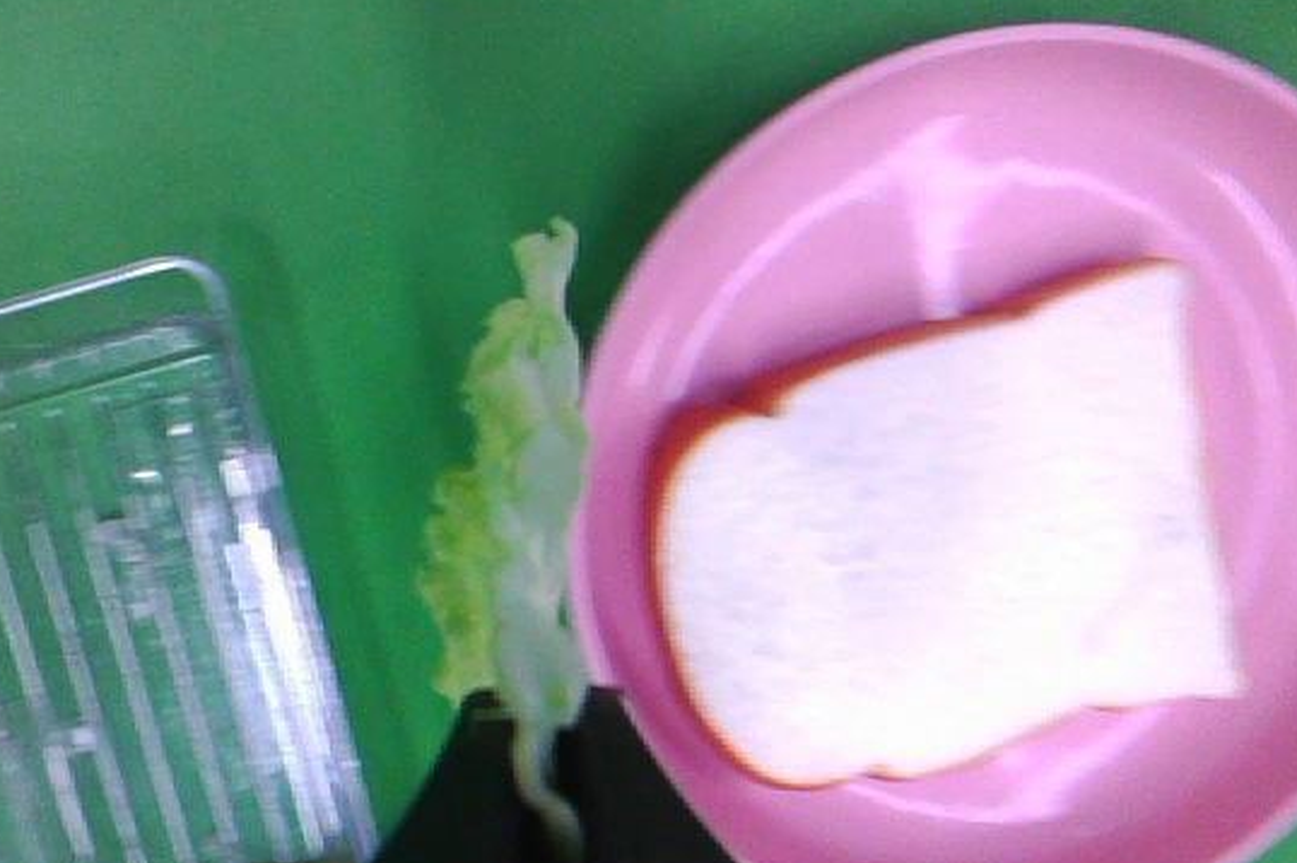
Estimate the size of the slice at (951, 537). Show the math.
Physical span ≈ 12.8 cm
Edges: (658, 612), (1202, 473)
Span in pixels = √((1202 − 658)² + (612 − 473)²) = 561 px
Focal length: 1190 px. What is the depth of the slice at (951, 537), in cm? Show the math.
Depth = focal length × physical span ÷ span in pixels = 1190 × 12.8 ÷ 561 = 27.2 cm
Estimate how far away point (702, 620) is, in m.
0.268
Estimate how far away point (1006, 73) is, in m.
0.261
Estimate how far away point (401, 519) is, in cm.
28.4
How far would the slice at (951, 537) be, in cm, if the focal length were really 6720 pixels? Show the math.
Depth = focal length × physical span ÷ span in pixels = 6720 × 12.8 ÷ 561 = 153.3 cm
